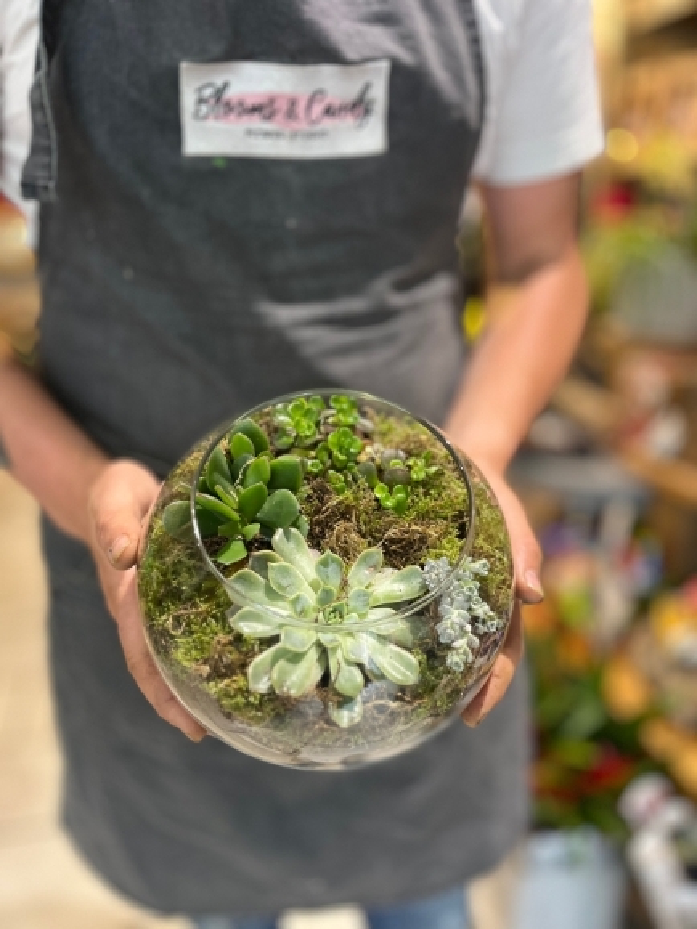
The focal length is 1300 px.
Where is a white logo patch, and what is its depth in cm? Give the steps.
Pixel: (285, 109)
Opposite edges: (182, 109), (386, 109)
Span in pixels = 386 - 182 = 204 px
Physical span ≈ 15.2 cm
Depth = focal length · physical span / span in pixels = 1300 · 15.2 / 204 = 96.9 cm
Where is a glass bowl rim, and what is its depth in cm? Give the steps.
Pixel: (360, 624)
Opposite edges: (193, 480), (472, 541)
Span in pixels = √((472 - 193)² + (541 - 480)²) = 286 px
Physical span ≈ 16.0 cm
Depth = focal length · physical span / span in pixels = 1300 · 16.0 / 286 = 72.7 cm
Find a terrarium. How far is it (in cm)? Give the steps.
Pixel: (325, 581)
Opposite edges: (228, 742), (421, 421)
Span in pixels = √((421 - 228)² + (742 - 421)²) = 375 px
Physical span ≈ 21.8 cm
Depth = focal length · physical span / span in pixels = 1300 · 21.8 / 375 = 75.6 cm
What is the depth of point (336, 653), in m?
0.721
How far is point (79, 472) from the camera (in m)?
1.022
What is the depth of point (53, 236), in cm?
107.2
